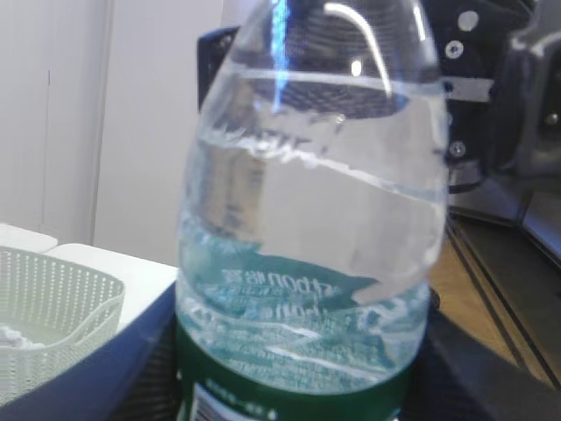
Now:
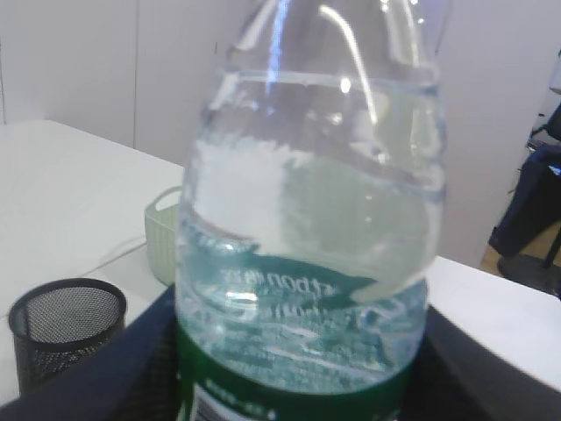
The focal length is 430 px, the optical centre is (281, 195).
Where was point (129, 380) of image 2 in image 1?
on the gripper
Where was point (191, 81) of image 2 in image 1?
[17, 116]
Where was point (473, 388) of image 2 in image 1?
on the gripper
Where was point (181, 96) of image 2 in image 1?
[4, 134]
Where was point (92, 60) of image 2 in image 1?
out of view
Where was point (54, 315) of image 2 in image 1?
out of view
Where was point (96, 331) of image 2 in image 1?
out of view
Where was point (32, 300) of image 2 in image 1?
out of view
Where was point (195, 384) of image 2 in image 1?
on the gripper
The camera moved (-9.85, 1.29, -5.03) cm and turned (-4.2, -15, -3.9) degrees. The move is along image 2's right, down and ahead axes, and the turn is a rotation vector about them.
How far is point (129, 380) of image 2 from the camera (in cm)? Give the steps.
In image 1: it moves with the camera, so can't triangulate
Estimated depth ~ 7.2 cm
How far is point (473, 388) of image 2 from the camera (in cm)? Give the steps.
In image 1: it moves with the camera, so can't triangulate
Estimated depth ~ 6.9 cm
